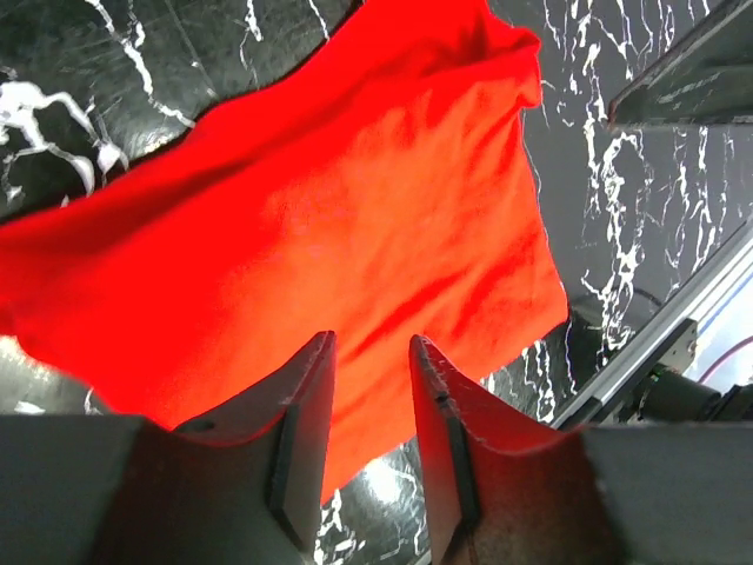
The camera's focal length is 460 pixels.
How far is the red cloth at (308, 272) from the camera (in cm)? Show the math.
Actual size ~ 23.7 cm
Edges: (105, 400), (521, 140)
Apparent size = sqrt((521 - 105)**2 + (400 - 140)**2) = 491 px
Depth = focal length * actual size / apparent size = 460 * 23.7 / 491 = 22.2 cm
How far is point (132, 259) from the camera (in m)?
0.170
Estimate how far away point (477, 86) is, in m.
0.227
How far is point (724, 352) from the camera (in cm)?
63.9
